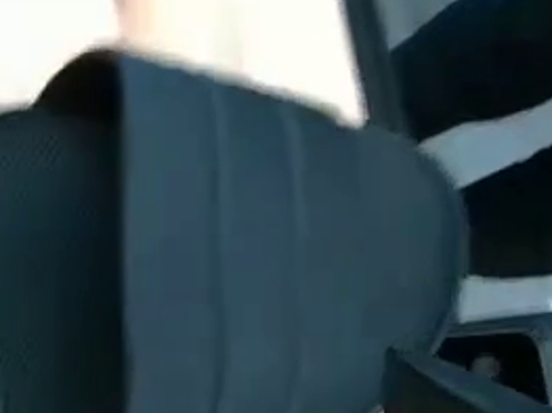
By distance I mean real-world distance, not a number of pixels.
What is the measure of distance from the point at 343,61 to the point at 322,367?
0.413 feet

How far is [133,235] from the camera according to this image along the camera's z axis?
0.14m

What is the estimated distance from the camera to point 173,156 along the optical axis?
0.15 m

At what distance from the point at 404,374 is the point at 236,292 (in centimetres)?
6.3

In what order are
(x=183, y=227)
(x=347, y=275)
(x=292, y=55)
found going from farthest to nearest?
(x=292, y=55)
(x=347, y=275)
(x=183, y=227)

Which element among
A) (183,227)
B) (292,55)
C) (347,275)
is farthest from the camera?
(292,55)

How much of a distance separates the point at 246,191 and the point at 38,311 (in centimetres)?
5.8

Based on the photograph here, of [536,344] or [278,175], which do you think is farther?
[536,344]

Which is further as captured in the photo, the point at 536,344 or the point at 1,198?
the point at 536,344

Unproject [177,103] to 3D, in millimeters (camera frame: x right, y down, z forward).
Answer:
(-23, -24, 157)

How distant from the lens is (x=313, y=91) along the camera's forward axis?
252mm

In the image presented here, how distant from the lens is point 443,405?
9.4 centimetres

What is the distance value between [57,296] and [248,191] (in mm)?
53

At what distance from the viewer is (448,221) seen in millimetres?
226

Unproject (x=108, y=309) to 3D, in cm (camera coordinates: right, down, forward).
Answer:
(-4.2, 2.6, 16.4)

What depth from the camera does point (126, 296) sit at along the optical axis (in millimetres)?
141

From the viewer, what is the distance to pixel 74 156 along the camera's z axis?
6.62 inches

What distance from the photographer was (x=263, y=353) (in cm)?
16.5

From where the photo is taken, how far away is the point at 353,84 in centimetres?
26.2

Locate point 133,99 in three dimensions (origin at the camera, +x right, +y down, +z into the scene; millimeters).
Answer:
(-32, -24, 150)

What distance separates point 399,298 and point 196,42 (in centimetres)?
10.5

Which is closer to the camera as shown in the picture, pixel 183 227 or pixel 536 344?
pixel 183 227

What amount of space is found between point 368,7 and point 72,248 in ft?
0.54
